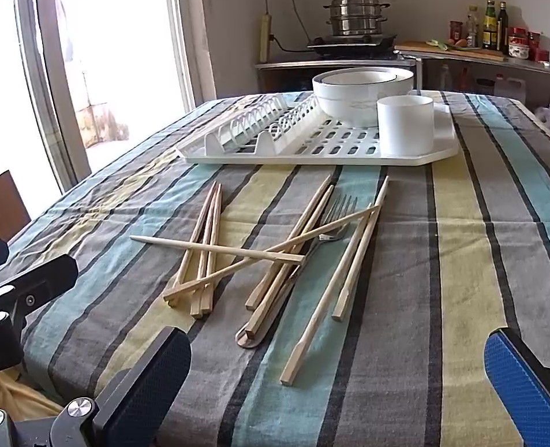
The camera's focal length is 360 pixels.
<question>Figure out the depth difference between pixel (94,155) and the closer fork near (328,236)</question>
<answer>Roughly 305.3 centimetres.</answer>
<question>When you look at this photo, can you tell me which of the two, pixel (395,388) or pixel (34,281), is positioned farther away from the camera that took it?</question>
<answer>Pixel (395,388).</answer>
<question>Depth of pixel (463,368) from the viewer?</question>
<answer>Roughly 16.5 centimetres.</answer>
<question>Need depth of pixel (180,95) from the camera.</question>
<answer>Roughly 145.1 centimetres.</answer>
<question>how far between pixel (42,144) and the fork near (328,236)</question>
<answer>Roughly 110.9 centimetres.</answer>
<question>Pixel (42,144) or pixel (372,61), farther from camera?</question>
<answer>Pixel (372,61).</answer>
